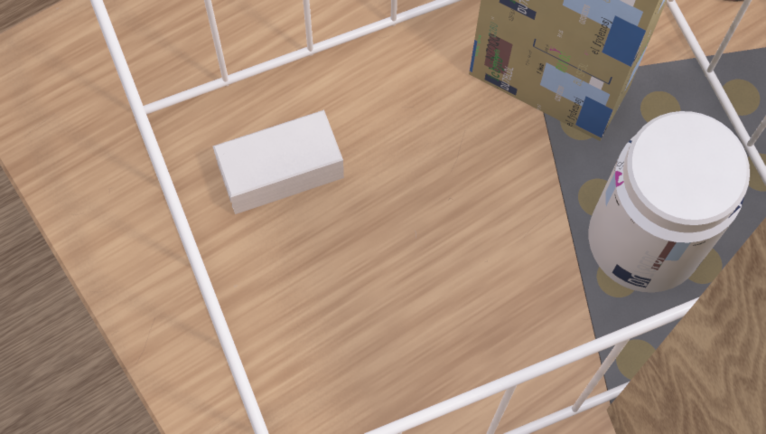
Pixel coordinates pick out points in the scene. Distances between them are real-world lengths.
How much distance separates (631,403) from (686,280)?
0.106 meters

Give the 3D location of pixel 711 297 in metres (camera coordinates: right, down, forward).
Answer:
(0.122, 0.030, 0.493)

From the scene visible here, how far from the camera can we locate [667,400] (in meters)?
0.588

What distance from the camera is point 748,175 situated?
63.2 cm

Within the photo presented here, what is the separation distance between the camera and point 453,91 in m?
0.768

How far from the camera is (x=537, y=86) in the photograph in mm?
736

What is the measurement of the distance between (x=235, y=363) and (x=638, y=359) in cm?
26.1

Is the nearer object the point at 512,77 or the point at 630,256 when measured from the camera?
the point at 630,256

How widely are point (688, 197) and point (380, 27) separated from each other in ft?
0.753

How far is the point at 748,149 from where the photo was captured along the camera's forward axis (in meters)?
0.749

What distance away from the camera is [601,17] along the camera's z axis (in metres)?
0.641

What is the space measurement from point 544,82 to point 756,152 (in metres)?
0.129

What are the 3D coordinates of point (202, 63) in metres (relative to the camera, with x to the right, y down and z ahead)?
(-0.105, -0.089, 0.772)

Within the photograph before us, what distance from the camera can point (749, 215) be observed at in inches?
29.17

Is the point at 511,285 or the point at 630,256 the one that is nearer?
the point at 630,256

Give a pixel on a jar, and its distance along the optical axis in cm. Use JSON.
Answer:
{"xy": [668, 201], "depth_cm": 62.6}

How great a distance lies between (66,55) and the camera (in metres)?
0.773
